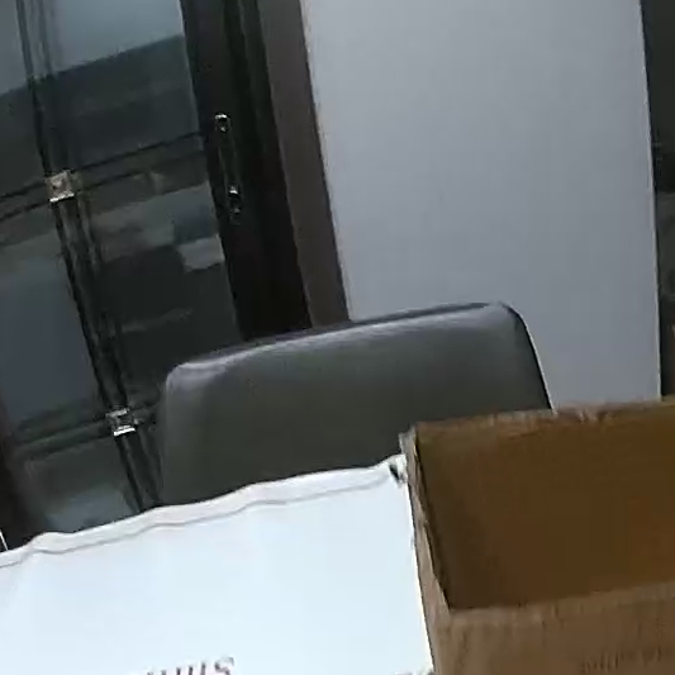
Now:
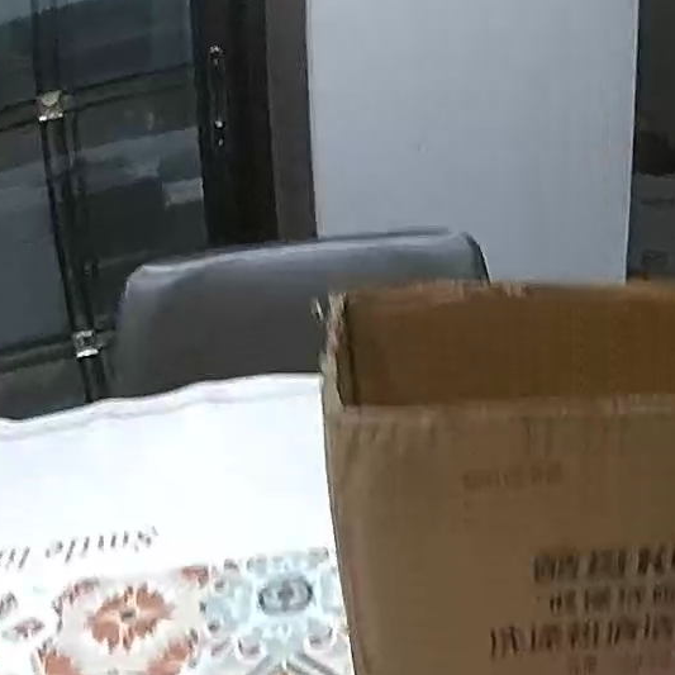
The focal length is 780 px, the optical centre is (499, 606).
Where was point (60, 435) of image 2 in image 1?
[114, 547]
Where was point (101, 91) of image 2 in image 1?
[110, 168]
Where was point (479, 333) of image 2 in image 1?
[554, 461]
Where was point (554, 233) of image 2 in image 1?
[583, 276]
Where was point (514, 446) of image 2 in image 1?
[625, 632]
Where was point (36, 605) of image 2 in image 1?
out of view
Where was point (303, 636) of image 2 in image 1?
out of view
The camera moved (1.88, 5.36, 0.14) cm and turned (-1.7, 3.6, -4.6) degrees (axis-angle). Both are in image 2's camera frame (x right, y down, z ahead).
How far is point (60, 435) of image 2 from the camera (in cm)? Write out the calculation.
Same point in image 1: (114, 547)
Lens distortion: too large to triangulate
Depth by eye ~ 58.9 cm
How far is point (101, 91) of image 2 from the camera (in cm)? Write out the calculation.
Same point in image 1: (110, 168)
Lens distortion: too large to triangulate
Depth by eye ~ 107.2 cm
